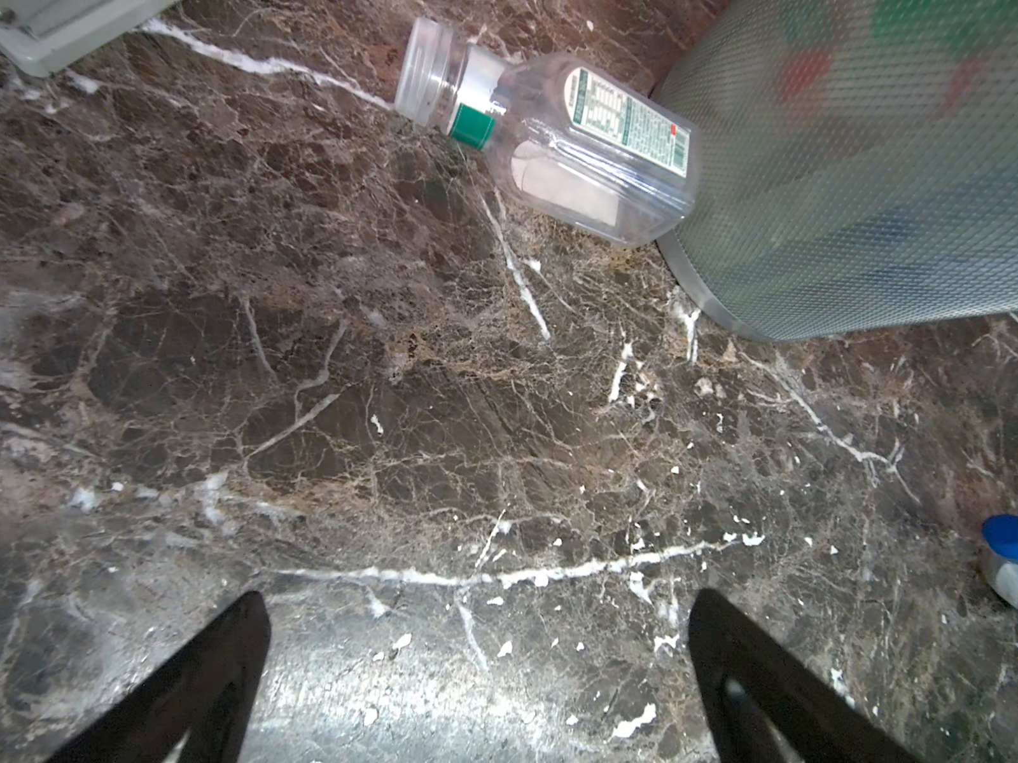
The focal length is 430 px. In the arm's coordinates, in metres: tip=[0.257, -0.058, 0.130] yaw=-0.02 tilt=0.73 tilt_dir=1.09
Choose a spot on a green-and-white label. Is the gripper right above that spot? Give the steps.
Green-and-white label: at (612, 115)
Where the gripper would land: (375, 526)
Gap right in the image ≈ 0.097 m
Gap up in the image ≈ 0.186 m
Image right, in the arm's axes = (cos(yaw), sin(yaw)) = (cos(-0.02), sin(-0.02)) = (1.000, -0.020)
Image up, in the arm's axes = (-sin(yaw), cos(yaw)) = (0.020, 1.000)
Move = gap right × image right + gap up × image up = 0.097 × (1.000, -0.020) + 0.186 × (0.020, 1.000) = (0.101, 0.184) m
New position = tip + move = (0.257, -0.058) + (0.101, 0.184) = (0.358, 0.126) m
Length of the move = √(0.101² + 0.184²) = 0.210 m
Lined up (within 0.02 m)? 0.210 ≥ 0.02, so no
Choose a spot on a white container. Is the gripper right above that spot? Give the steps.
White container: at (586, 152)
Where the gripper would land: (375, 526)
Gap right in the image ≈ 0.086 m
Gap up in the image ≈ 0.167 m
Image right, in the arm's axes = (cos(yaw), sin(yaw)) = (cos(-0.02), sin(-0.02)) = (1.000, -0.020)
Image up, in the arm's axes = (-sin(yaw), cos(yaw)) = (0.020, 1.000)
Move = gap right × image right + gap up × image up = 0.086 × (1.000, -0.020) + 0.167 × (0.020, 1.000) = (0.089, 0.165) m
New position = tip + move = (0.257, -0.058) + (0.089, 0.165) = (0.346, 0.107) m
Length of the move = √(0.089² + 0.165²) = 0.187 m
Lined up (within 0.02 m)? 0.187 ≥ 0.02, so no
